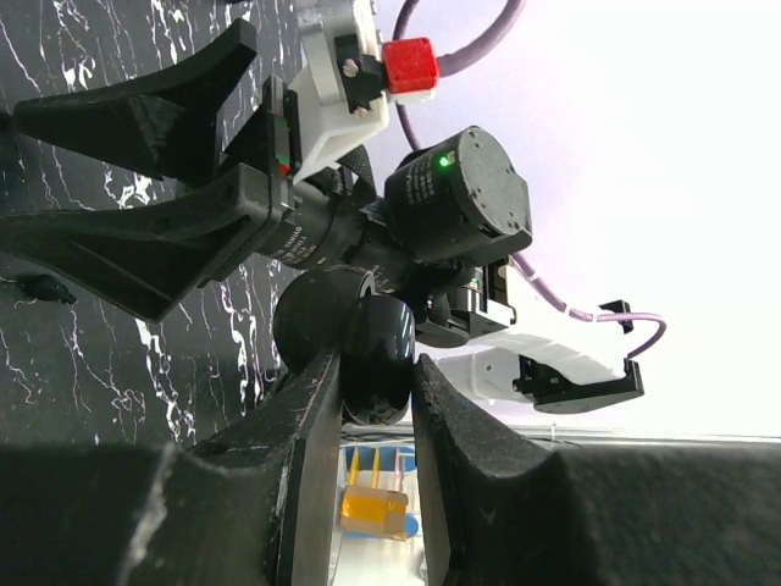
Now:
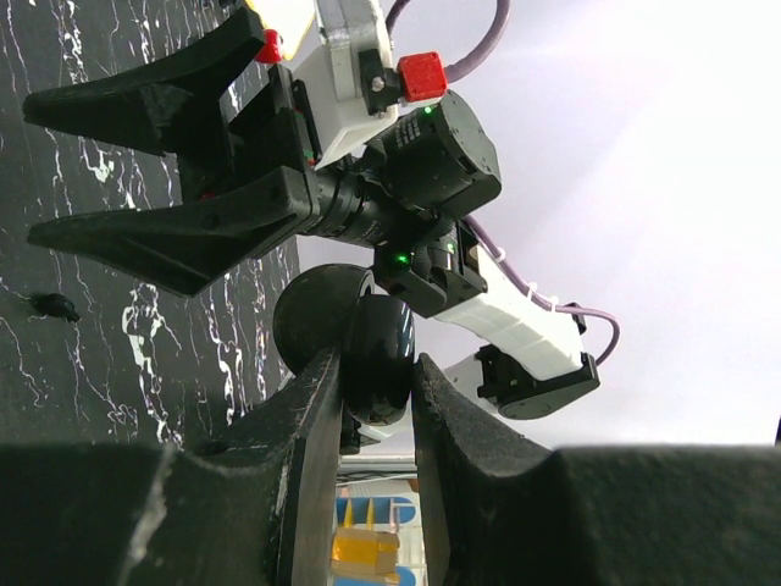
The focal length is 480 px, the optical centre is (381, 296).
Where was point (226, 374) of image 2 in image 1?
[239, 344]
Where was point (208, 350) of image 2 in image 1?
[220, 321]
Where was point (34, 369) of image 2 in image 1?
[24, 362]
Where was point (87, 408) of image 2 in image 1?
[88, 398]
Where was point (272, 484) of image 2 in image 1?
on the gripper
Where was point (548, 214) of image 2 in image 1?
[585, 175]
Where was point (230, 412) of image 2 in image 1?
[243, 383]
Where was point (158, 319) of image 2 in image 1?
hidden
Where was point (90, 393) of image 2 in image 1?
[91, 382]
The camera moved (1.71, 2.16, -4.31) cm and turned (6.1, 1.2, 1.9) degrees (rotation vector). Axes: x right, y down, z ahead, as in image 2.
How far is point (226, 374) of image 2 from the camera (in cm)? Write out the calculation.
Same point in image 1: (239, 344)
Lens distortion: small
With the camera's turn undone = (239, 344) rotated by (-6.1, -1.2, -1.9) degrees = (228, 402)
Shift in y = 402 - 374 = 28 px
Pixels from centre = 402 - 296 = 106 px
Depth = (focal length * move down - pixels from centre * move ahead) / shift = (480 * 2.16 - 106 * (-4.31)) / 28 = (1036.8 - (-456.86)) / 28 = 1493.66 / 28 = 53.3 cm
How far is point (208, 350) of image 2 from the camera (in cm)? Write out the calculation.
Same point in image 1: (220, 321)
Lens distortion: small
With the camera's turn undone = (220, 321) rotated by (-6.1, -1.2, -1.9) degrees = (209, 379)
Shift in y = 379 - 350 = 29 px
Pixels from centre = 379 - 296 = 83 px
Depth = (focal length * move down - pixels from centre * move ahead) / shift = (480 * 2.16 - 83 * (-4.31)) / 29 = (1036.8 - (-357.73)) / 29 = 1394.53 / 29 = 48.1 cm
